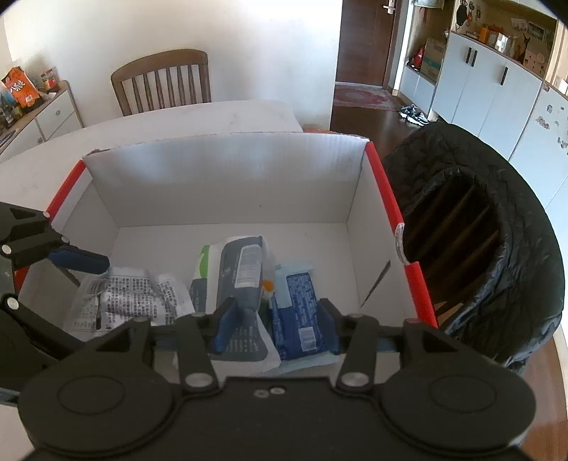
nearest pick (the surface at x=479, y=202, the surface at x=290, y=150) ... surface at x=290, y=150
Distance (the surface at x=412, y=65, the surface at x=337, y=86) (centimetres) ... 85.5
the surface at x=365, y=148 depth from viewpoint (centimetres) ... 20.5
Euclidean the surface at x=301, y=77–the surface at x=500, y=251 (centimetres) ... 109.3
estimated depth of the surface at x=500, y=251 (centimetres) ... 27.7
viewer distance to the surface at x=412, y=65 (centimetres) ... 196.7
the surface at x=290, y=150 to the surface at x=365, y=148 dist (centimetres) ... 6.4
